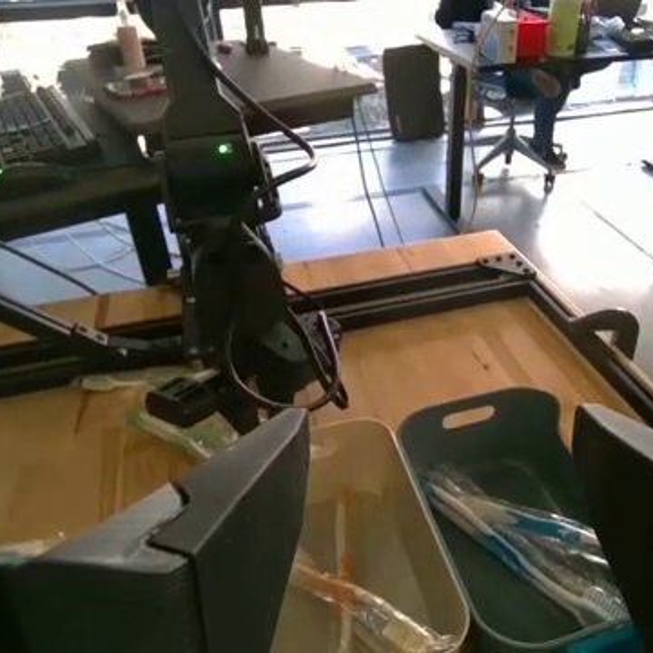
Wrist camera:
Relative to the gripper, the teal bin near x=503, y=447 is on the right.
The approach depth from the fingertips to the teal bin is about thirty-five centimetres.
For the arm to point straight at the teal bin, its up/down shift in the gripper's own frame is twenty-three centimetres down.
